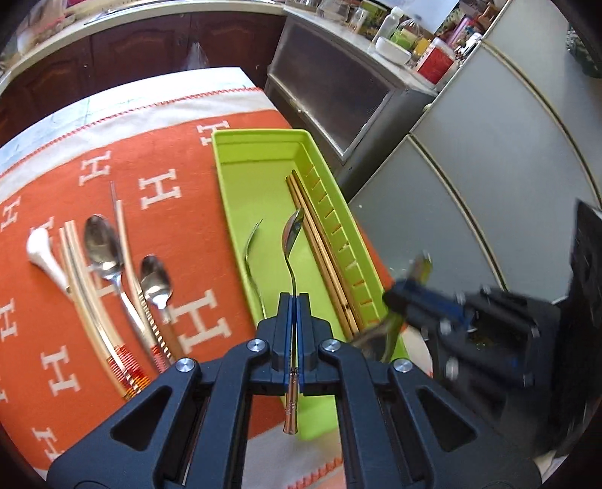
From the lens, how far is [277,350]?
0.078 metres

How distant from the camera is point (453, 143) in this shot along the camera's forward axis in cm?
41.1

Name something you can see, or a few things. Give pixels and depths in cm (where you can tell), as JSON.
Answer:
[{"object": "orange cloth", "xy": [169, 158], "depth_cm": 24.5}, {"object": "green tray", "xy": [260, 158], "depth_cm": 27.9}, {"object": "metal utensil", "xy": [247, 249], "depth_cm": 22.1}, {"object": "steel spoon", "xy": [292, 237]}, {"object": "white ceramic spoon", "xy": [43, 252]}]

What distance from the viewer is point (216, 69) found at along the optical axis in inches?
14.96

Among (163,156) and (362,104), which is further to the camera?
(362,104)

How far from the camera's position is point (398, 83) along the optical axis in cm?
43.5

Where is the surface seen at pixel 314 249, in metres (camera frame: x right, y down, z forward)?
(0.021, 0.014, 0.244)

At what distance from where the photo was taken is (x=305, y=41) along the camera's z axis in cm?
61.7

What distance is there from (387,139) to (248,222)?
0.557 metres

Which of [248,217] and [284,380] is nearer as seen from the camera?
[284,380]

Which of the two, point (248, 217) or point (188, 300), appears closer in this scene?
point (188, 300)

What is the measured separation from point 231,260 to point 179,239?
0.187 feet

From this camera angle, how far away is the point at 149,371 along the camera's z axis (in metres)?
0.145

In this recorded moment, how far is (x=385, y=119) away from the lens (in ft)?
1.756

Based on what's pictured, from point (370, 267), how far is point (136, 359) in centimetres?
23.1

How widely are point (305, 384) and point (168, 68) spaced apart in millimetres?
1003

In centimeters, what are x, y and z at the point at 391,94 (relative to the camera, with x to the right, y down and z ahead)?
(24.8, -36.4, 47.3)

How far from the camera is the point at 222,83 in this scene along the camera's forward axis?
0.357m
